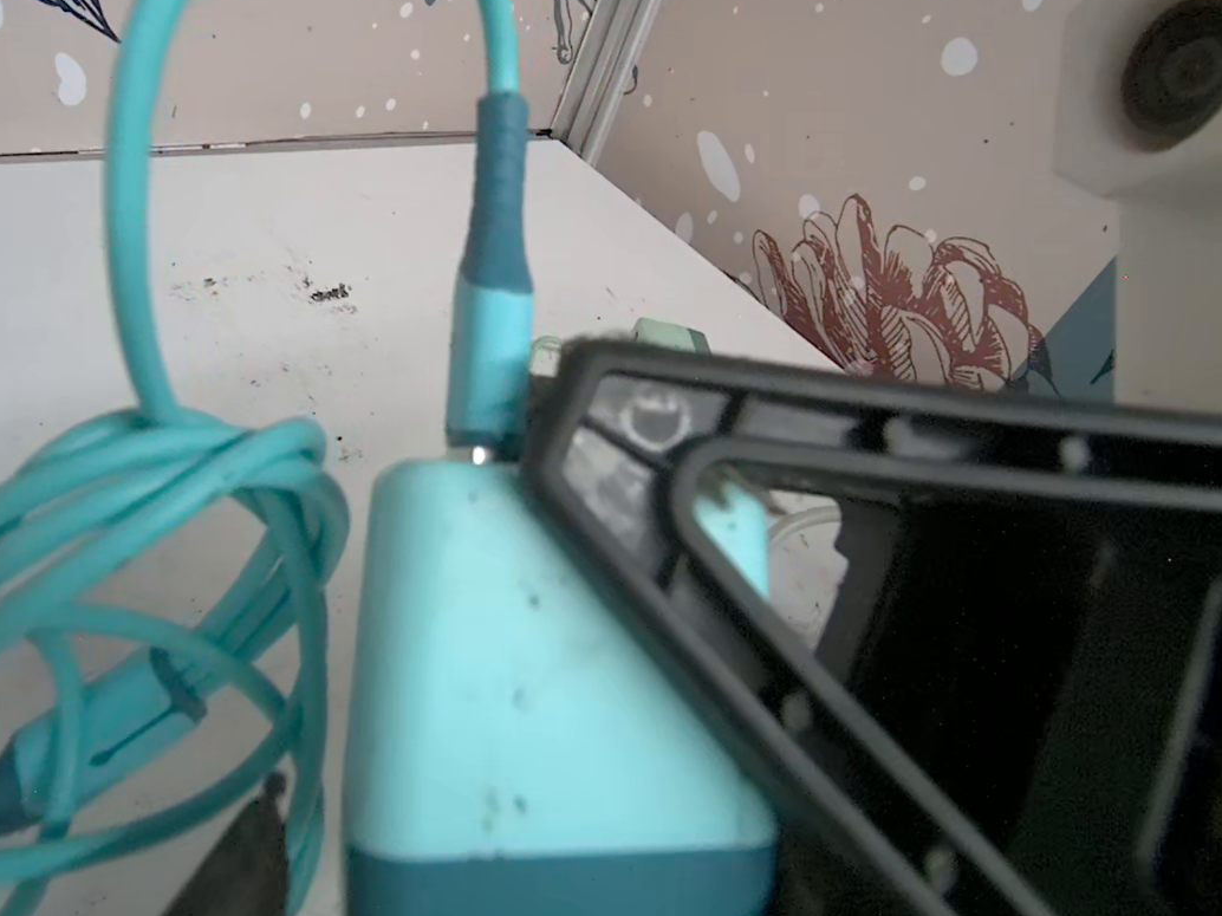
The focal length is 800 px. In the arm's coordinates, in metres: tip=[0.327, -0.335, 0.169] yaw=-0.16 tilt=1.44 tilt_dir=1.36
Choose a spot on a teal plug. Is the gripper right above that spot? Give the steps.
Teal plug: pixel (538, 722)
Going straight down, the gripper lands at: (500, 823)
Offset right in the image ≈ -0.008 m (measured parallel to the ground, though from here the point appears right of the landing spot)
Offset up in the image ≈ -0.008 m (measured parallel to the ground, though from here the point appears above the landing spot)
Image right, in the arm's axes = (cos(yaw), sin(yaw)) = (cos(-0.16), sin(-0.16)) = (0.987, -0.159)
Image up, in the arm's axes = (-sin(yaw), cos(yaw)) = (0.159, 0.987)
Move = offset right × image right + offset up × image up = -0.008 × (0.987, -0.159) + (-0.008) × (0.159, 0.987) = (-0.009, -0.007) m
New position = tip + move = (0.327, -0.335) + (-0.009, -0.007) = (0.318, -0.342) m
Distance to move = √((-0.009)² + (-0.007)²) = 0.011 m
Lined up (within 0.02 m)? 0.011 < 0.02, so yes
